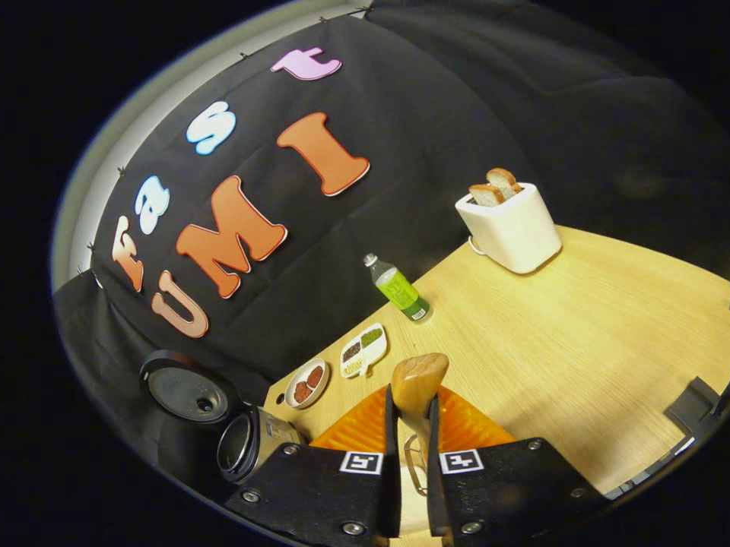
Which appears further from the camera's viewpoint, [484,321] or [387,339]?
[387,339]

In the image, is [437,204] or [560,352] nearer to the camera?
[560,352]

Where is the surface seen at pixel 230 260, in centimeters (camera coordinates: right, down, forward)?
(-46.5, -5.0, 73.4)

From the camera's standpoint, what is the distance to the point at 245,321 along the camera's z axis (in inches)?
32.47

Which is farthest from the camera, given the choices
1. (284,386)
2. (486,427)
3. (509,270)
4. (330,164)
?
(284,386)

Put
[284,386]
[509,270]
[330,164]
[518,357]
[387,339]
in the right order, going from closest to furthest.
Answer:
[518,357], [509,270], [387,339], [330,164], [284,386]

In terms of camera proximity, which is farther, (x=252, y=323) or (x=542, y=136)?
(x=252, y=323)

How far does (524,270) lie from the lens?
0.370 meters

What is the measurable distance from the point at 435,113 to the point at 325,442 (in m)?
0.856

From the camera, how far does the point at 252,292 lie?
30.74 inches

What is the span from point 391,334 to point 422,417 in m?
0.491

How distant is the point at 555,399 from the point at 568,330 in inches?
4.55

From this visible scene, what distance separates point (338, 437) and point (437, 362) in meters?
0.061

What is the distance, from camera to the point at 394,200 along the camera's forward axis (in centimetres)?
69.4

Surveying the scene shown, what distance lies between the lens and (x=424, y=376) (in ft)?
0.324

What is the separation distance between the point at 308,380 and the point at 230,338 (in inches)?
16.90

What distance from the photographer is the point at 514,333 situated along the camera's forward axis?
31.5 centimetres

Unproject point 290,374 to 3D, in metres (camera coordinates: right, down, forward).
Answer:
(-0.311, 0.447, 0.856)

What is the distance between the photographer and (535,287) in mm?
349

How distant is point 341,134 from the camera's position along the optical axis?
61.6 centimetres

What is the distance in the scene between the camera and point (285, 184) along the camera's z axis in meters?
0.664

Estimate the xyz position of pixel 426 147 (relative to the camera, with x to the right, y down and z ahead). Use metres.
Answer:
(0.168, -0.442, 0.630)

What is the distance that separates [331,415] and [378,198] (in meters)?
0.673
